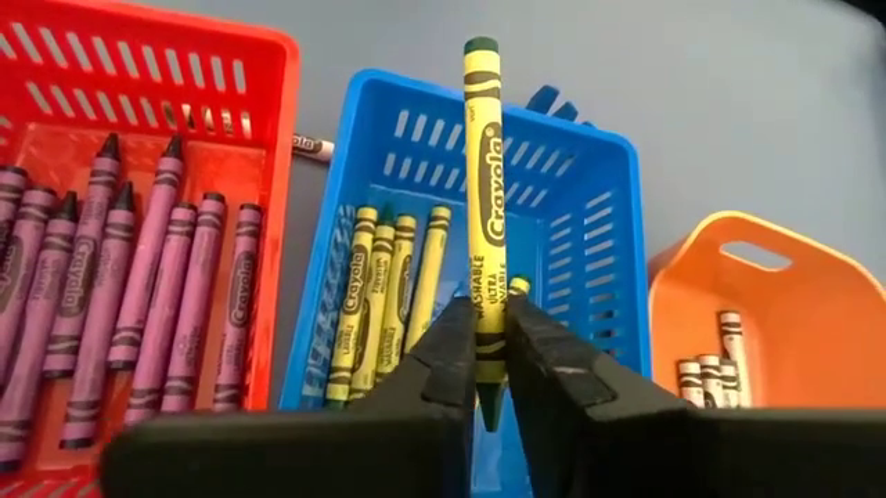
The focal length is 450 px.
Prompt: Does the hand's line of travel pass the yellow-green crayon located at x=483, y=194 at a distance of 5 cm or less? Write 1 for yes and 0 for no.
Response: 1

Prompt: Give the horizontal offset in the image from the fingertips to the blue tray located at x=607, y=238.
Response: Estimate: 5.3 cm to the right.

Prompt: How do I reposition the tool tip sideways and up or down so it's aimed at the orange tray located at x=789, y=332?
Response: I'd say 15.5 cm to the right and 5.6 cm down.

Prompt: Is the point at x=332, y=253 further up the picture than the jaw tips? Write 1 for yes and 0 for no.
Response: 1.

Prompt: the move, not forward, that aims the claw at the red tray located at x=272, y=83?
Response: Go 7.2 cm to the left and 5.5 cm up.

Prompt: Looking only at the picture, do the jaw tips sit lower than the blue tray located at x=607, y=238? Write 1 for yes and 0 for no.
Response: 1.

